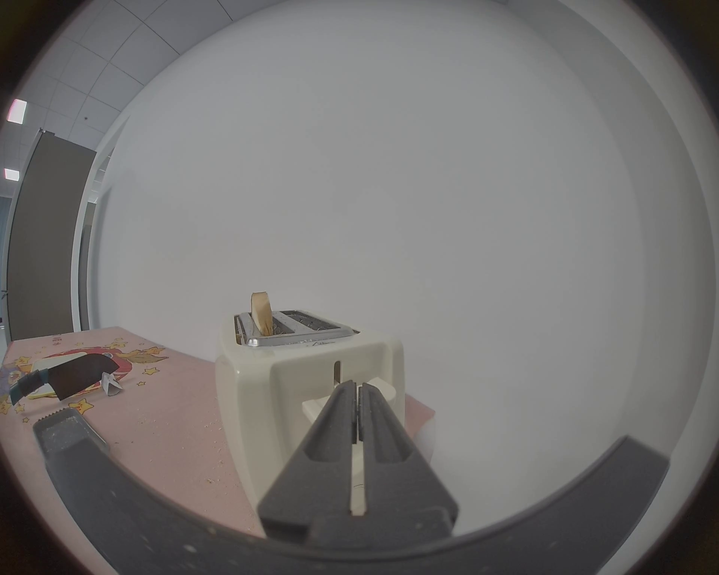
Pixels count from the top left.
distance from the spot at (265,288) to the spot at (199,228) (m):
0.279
sensor-to-spot at (495,326) distance (m):
0.303
the spot at (255,197) camera distance (m):
0.386
the spot at (503,267) observed depth (m):
0.305
the spot at (265,288) depth from viewpoint (m):
0.375
